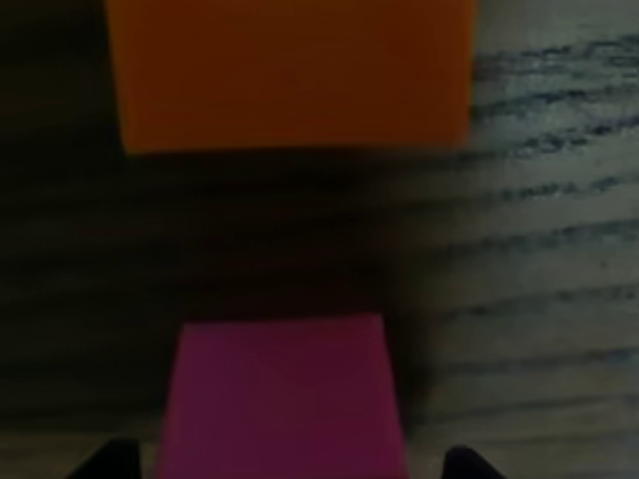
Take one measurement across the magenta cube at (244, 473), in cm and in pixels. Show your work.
Physical span ≈ 2.5 cm
Edge pixels: (156, 473), (406, 473)
Apparent span = 406 - 156 = 250 px
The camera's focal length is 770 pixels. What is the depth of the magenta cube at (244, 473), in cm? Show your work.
Distance = focal length · physical span / apparent span = 770 · 2.5 / 250 = 7.7 cm
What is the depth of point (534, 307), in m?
0.10
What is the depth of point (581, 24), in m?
0.08
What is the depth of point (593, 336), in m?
0.10
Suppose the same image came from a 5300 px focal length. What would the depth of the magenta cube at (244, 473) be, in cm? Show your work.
Distance = focal length · physical span / apparent span = 5300 · 2.5 / 250 = 53.0 cm
